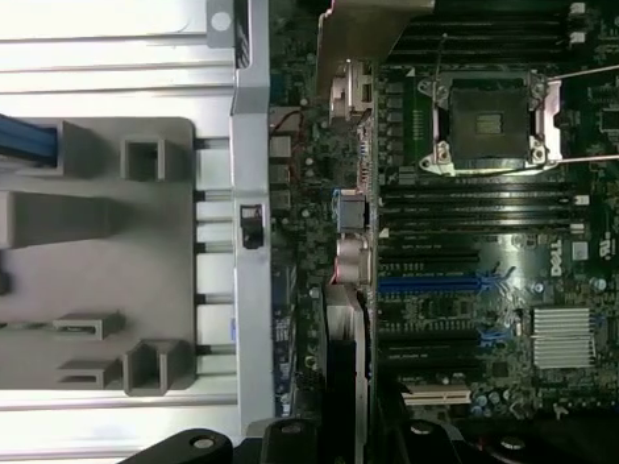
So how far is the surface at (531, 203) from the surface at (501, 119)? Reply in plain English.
66mm
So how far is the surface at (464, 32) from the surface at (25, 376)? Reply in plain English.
418mm
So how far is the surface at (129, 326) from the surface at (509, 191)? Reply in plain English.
303mm
